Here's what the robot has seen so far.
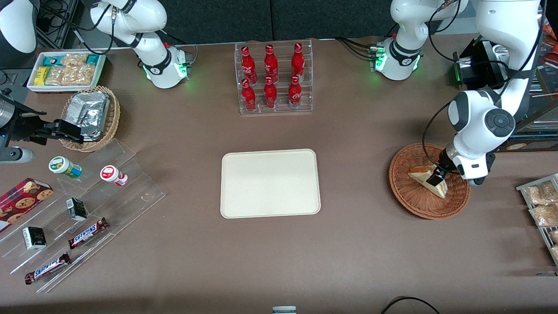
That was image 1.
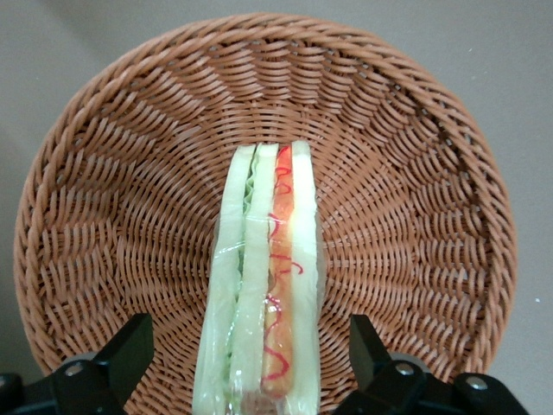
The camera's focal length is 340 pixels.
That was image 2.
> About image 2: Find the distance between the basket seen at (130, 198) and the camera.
approx. 234 millimeters
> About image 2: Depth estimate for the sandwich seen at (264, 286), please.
approx. 152 millimeters
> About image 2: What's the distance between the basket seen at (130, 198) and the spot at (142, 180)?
approx. 16 millimeters
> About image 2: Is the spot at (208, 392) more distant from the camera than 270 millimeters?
nope
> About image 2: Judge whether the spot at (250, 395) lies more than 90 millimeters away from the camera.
yep
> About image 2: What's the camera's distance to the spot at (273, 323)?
approx. 143 millimeters
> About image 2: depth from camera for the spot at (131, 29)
approx. 230 millimeters
